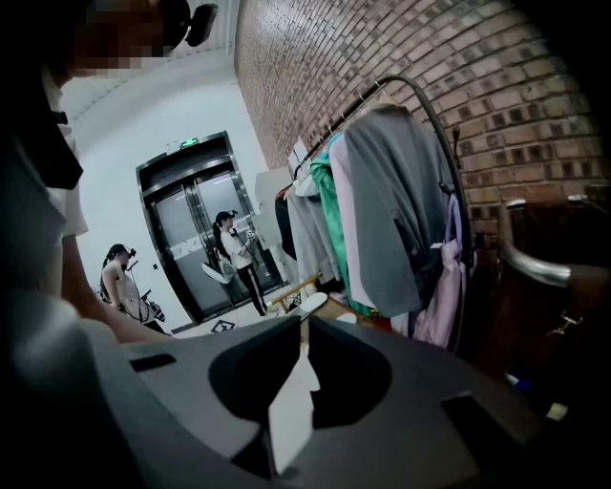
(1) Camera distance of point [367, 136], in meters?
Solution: 0.309 m
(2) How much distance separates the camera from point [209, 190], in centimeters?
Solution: 222.1 cm
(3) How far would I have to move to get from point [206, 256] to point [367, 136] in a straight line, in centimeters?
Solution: 285.4 cm
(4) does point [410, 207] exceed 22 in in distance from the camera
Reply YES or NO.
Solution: NO
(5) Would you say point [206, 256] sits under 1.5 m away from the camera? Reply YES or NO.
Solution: NO
